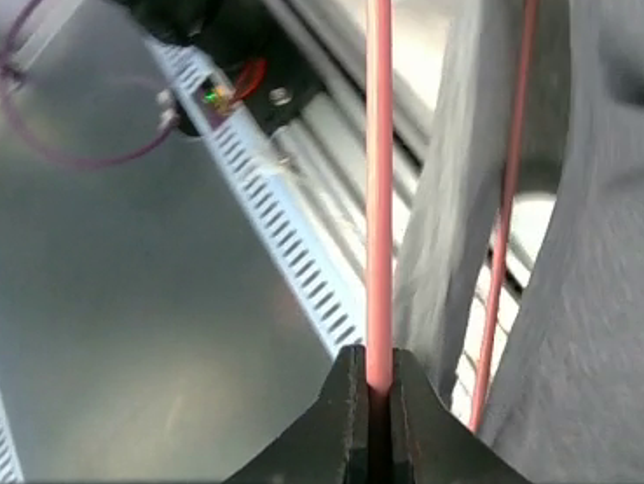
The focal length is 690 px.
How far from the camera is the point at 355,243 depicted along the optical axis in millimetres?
506

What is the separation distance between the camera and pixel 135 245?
64.8 cm

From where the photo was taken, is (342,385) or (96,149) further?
(96,149)

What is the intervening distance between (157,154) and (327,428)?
1.957ft

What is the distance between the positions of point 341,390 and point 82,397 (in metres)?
0.582

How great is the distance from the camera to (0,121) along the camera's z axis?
83.9 cm

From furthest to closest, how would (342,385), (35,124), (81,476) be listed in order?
(35,124)
(81,476)
(342,385)

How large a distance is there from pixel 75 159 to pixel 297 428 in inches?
27.44

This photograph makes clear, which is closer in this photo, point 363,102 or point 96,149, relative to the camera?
point 363,102

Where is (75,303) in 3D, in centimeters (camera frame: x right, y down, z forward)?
(-23.4, 5.9, 67.7)

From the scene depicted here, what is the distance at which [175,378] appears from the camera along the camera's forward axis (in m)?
0.577

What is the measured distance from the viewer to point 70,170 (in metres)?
0.734

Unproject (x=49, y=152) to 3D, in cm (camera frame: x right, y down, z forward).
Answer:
(-28.9, -9.5, 76.4)

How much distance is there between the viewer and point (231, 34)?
578 mm

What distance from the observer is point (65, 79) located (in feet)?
2.562

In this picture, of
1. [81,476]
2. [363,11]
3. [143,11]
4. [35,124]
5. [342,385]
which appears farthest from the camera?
[35,124]

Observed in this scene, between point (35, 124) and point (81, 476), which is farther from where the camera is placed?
point (35, 124)

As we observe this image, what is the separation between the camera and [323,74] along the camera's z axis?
56.8 centimetres

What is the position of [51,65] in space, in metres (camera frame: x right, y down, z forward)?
(-0.302, -0.198, 0.804)

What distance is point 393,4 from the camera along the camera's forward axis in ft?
1.771

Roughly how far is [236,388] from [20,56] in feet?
1.741

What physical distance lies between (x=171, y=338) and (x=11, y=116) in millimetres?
399

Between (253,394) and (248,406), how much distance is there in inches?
0.40
